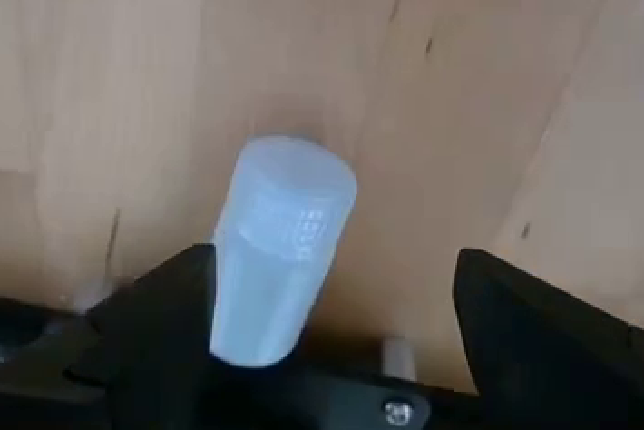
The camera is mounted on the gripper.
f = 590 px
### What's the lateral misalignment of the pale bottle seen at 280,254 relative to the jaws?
left: 1.1cm

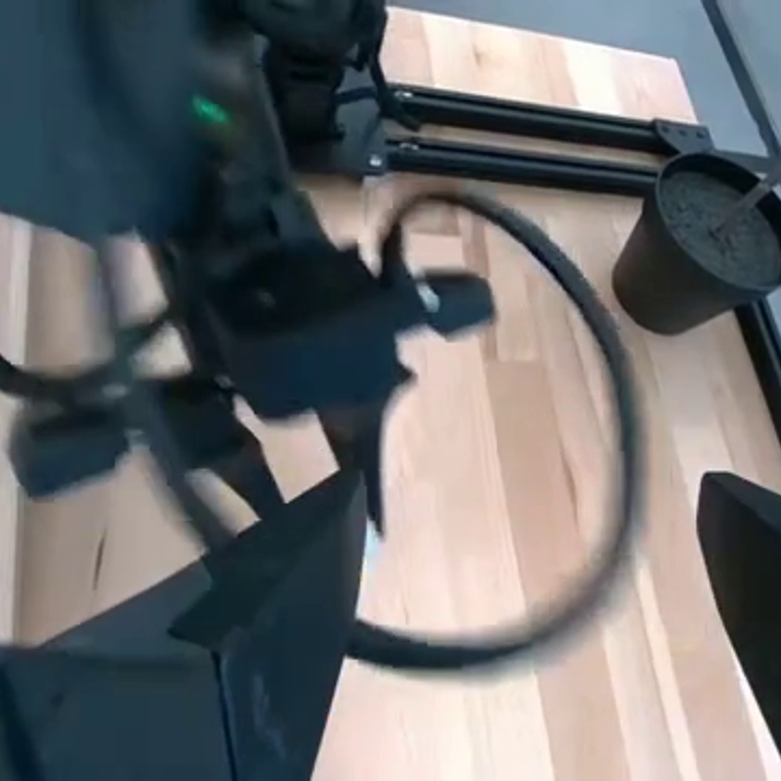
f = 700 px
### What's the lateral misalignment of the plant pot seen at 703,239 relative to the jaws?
right: 16.0cm

